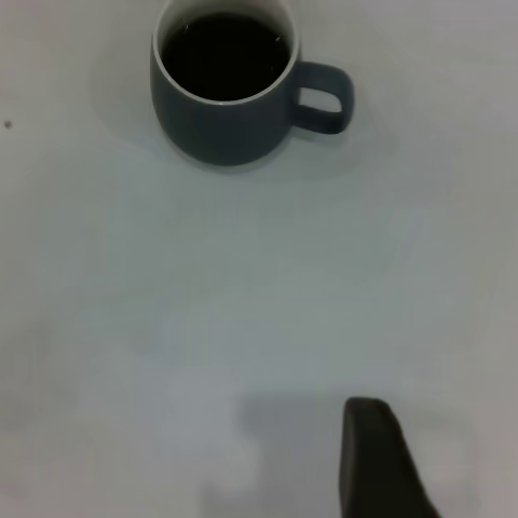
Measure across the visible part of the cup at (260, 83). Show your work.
Real size: about 12.3 cm
Edges: (151, 83), (351, 83)
Size in pixels = 351 - 151 = 200 px
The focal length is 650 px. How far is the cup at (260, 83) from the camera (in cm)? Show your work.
Distance = focal length * real size / size in pixels = 650 * 12.3 / 200 = 40.0 cm
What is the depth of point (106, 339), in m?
0.42
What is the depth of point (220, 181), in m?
0.45
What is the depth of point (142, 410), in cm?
41.0
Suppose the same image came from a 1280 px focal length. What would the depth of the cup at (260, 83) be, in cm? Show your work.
Distance = focal length * real size / size in pixels = 1280 * 12.3 / 200 = 78.7 cm
